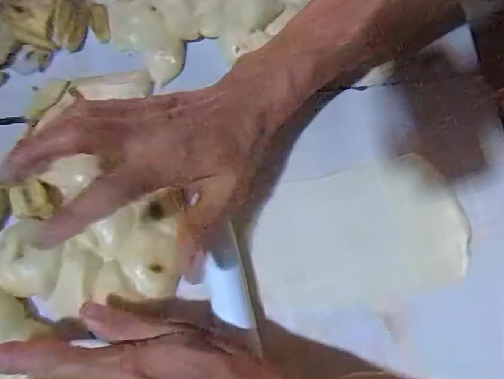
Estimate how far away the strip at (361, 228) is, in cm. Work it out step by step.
Edge pixels: (253, 237), (469, 237)
Real size ≈ 15.6 cm
Size in the image = 469 - 253 = 216 px
Focal length ≈ 440 px
Distance from the camera = focal length * real size / size in the image = 440 * 15.6 / 216 = 31.8 cm
